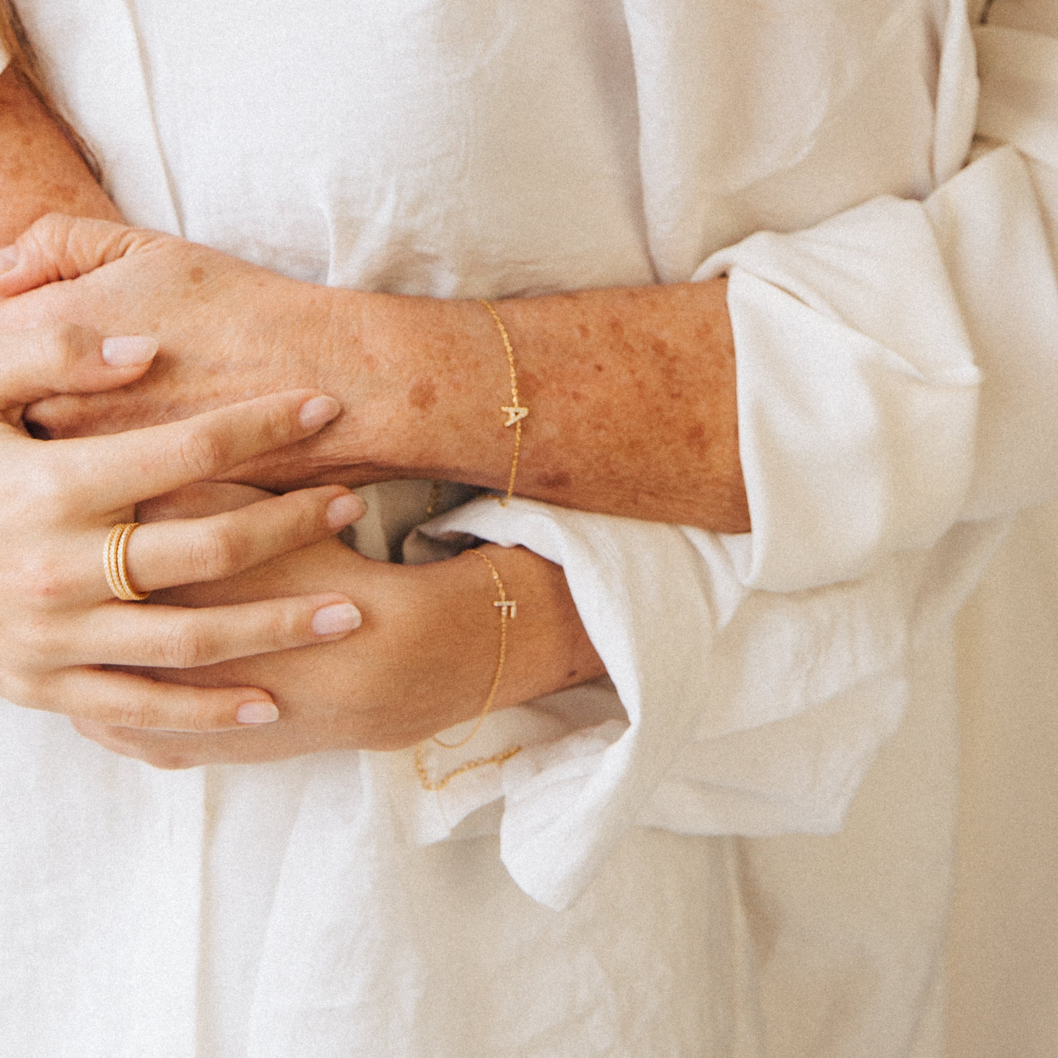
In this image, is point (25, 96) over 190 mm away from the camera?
Yes.
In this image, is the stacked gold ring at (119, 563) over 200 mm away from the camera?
Yes.
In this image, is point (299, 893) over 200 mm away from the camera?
Yes.
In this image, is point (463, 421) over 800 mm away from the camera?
No.
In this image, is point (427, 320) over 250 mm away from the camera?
Yes.
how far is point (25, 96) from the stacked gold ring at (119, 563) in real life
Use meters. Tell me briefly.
The distance from the stacked gold ring at (119, 563) to point (25, 96) is 0.138 m.
